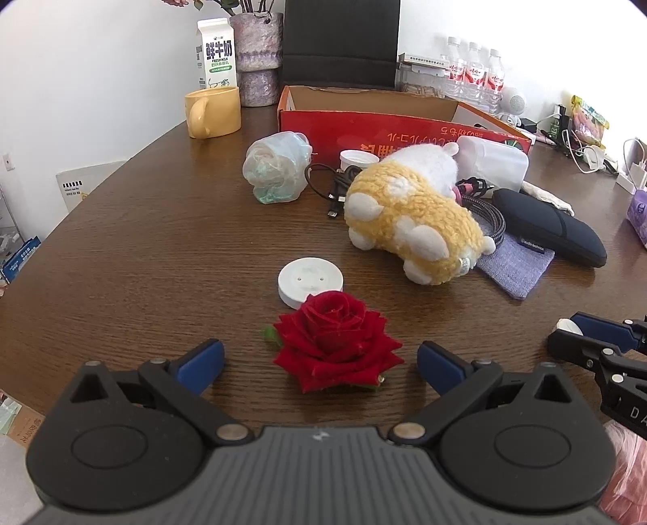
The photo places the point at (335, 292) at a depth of 14.8 cm.
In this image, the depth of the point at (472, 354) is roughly 15.8 cm.
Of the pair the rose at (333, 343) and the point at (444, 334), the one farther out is the point at (444, 334).
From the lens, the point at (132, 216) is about 26.0 cm away.
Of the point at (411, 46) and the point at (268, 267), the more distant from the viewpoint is the point at (411, 46).
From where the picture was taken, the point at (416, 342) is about 16.5 cm away.
